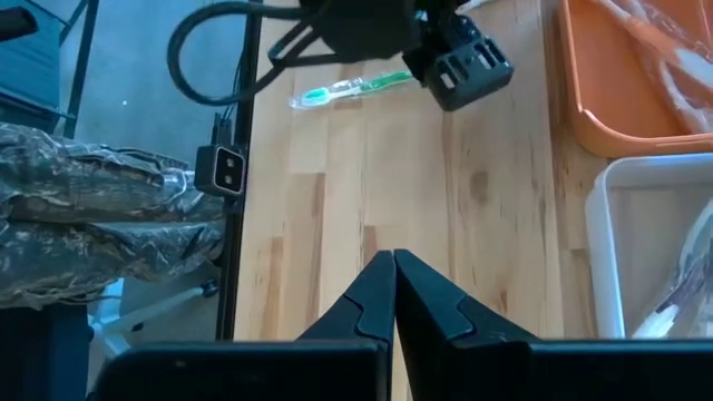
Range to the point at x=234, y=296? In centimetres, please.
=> 38.5 centimeters
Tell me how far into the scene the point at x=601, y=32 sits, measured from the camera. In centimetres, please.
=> 32.7 centimeters
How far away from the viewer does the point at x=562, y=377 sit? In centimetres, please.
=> 3.6 centimeters
